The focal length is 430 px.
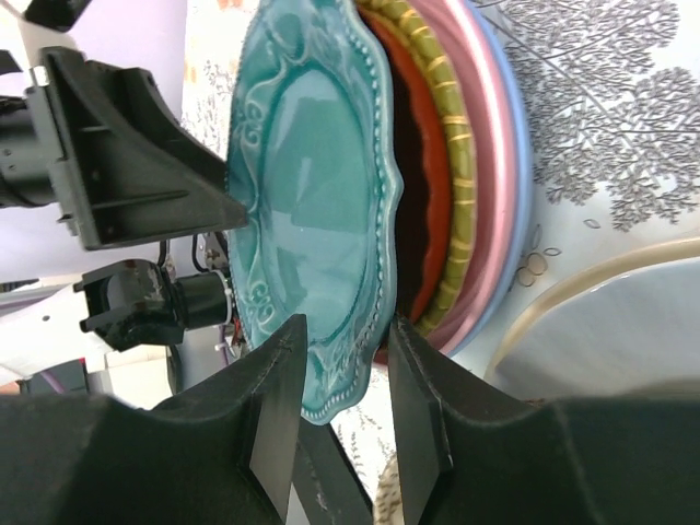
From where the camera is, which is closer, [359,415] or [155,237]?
[155,237]

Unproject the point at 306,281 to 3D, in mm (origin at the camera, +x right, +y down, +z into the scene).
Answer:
(-23, 7, 227)

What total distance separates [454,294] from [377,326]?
0.111 ft

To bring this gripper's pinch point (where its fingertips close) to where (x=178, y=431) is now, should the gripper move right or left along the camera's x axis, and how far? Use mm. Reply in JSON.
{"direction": "left", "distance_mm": 16}

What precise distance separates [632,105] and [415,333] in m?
0.106

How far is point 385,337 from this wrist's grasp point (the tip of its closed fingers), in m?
0.015

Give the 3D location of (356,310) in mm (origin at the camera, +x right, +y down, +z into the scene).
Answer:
(2, 17, 168)

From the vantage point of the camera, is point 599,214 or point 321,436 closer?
point 599,214

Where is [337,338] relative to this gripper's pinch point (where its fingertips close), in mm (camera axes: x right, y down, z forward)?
(-4, 12, 41)

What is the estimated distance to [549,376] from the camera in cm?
11.6

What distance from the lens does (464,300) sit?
0.160 meters

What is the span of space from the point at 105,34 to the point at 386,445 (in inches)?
22.54

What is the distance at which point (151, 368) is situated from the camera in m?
0.970

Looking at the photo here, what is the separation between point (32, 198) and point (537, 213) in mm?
274

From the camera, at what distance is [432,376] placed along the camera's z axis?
8.9 cm

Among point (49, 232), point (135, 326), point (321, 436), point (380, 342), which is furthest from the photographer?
point (49, 232)

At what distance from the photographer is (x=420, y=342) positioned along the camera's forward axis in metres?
0.112

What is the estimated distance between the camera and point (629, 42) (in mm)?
139

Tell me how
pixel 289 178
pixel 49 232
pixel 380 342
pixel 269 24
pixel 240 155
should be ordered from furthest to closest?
1. pixel 49 232
2. pixel 240 155
3. pixel 289 178
4. pixel 269 24
5. pixel 380 342

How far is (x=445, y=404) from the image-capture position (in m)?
0.072

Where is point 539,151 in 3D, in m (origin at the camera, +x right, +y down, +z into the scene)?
(0.075, -0.046, 0.169)

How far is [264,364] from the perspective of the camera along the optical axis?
0.313 ft

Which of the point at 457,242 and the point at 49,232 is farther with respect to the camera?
the point at 49,232

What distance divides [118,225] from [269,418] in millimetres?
195

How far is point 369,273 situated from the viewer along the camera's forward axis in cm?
14.4

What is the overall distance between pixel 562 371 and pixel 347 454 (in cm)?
26.2

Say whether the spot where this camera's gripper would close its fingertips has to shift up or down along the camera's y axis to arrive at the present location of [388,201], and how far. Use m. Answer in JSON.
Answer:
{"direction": "up", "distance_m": 0.039}
